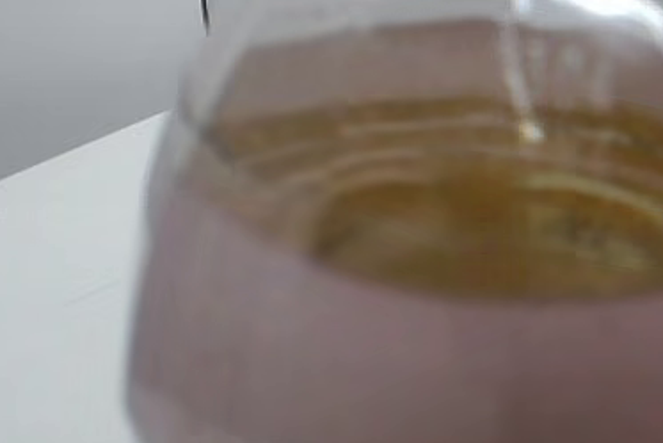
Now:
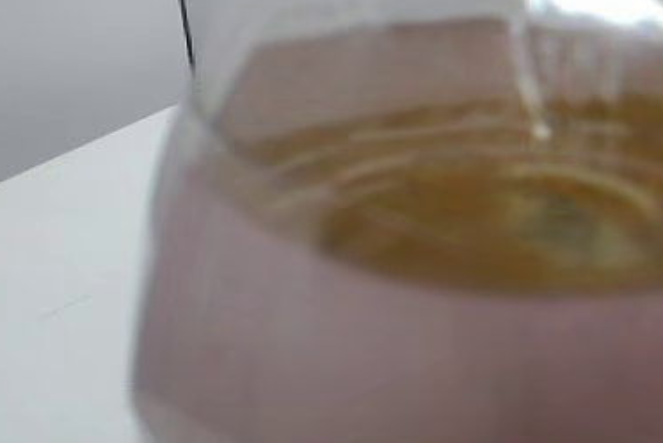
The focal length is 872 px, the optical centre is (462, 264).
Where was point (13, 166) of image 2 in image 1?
[17, 160]
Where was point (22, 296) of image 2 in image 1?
[26, 292]
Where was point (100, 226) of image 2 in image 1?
[104, 223]
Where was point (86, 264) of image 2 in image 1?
[90, 261]
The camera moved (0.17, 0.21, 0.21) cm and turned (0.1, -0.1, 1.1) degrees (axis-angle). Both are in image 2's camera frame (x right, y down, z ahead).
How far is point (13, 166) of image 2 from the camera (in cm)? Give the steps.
Same point in image 1: (17, 160)
Lens distortion: small
Without the rotation = (17, 160) rotated by (-0.1, 0.1, -1.1) degrees = (17, 170)
Disparity in x = 17 - 13 = 4 px, too small to triangulate
Depth by eye ≈ 52.2 cm
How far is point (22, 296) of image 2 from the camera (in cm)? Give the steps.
Same point in image 1: (26, 292)
Lens distortion: small
Without the rotation = (26, 292) rotated by (-0.1, 0.1, -1.1) degrees = (29, 302)
Disparity in x = 29 - 22 = 7 px, too small to triangulate
Depth by eye ≈ 32.7 cm
